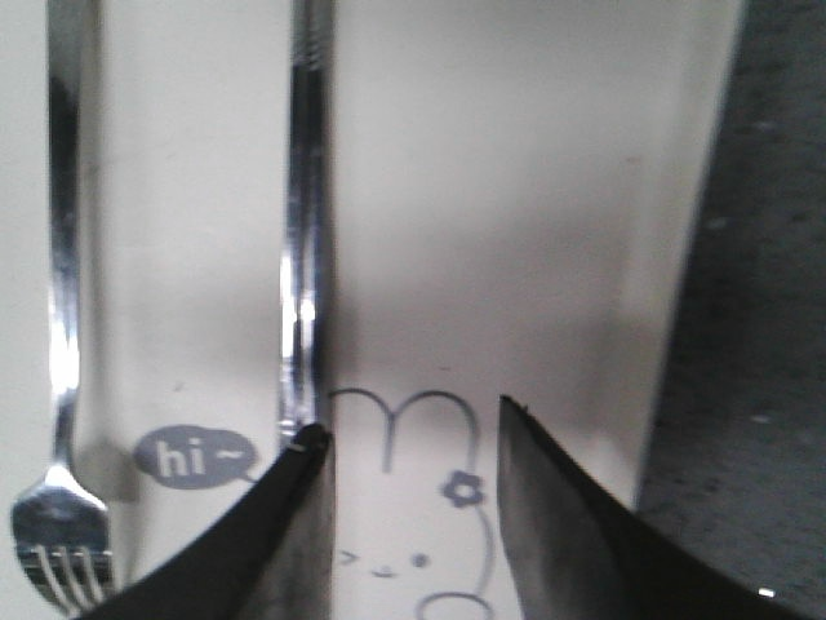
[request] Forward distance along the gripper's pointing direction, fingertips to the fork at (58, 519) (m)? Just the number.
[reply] 0.026
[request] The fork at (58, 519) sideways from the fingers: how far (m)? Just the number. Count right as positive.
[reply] -0.087
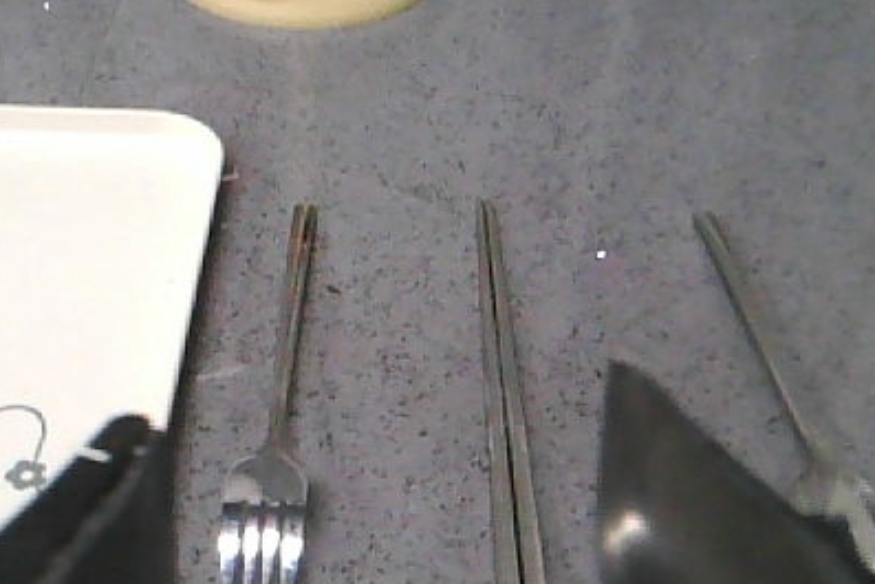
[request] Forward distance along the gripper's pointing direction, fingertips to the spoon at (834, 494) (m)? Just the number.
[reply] 0.182
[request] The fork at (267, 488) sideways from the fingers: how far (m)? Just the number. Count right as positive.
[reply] -0.034
